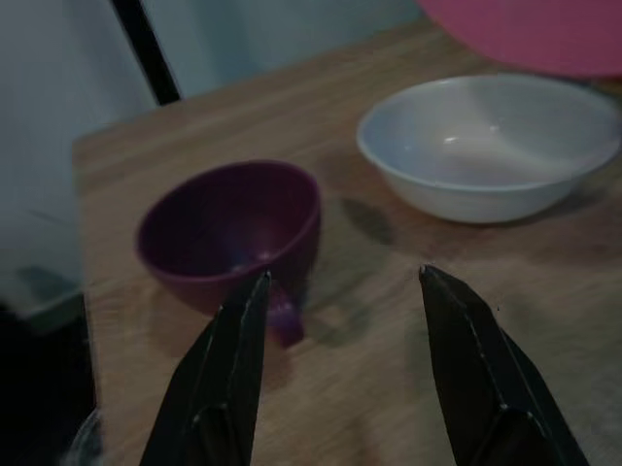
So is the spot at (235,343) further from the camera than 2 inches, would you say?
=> yes
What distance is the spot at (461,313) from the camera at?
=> around 3.2 inches
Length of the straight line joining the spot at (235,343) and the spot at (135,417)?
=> around 6.1 inches
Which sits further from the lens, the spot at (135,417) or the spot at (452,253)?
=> the spot at (452,253)
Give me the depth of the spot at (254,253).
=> around 9.8 inches
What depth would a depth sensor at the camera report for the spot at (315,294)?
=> around 9.2 inches
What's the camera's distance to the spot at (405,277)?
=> around 9.1 inches
